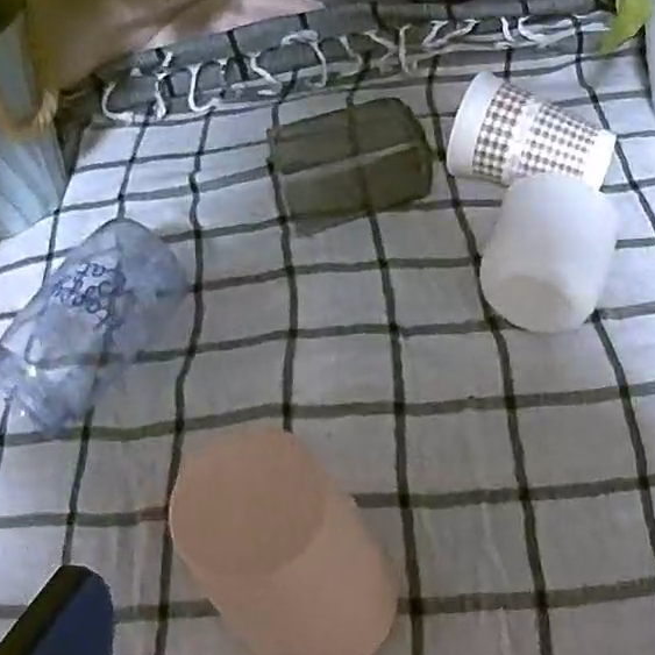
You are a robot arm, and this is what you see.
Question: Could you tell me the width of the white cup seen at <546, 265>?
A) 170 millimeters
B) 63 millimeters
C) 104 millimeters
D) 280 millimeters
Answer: B

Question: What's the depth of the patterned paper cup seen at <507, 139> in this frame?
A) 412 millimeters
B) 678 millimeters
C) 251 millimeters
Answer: A

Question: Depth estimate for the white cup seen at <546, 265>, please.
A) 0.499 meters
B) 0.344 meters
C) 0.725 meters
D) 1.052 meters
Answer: B

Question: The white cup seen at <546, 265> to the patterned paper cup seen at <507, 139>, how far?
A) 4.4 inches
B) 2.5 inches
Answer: A

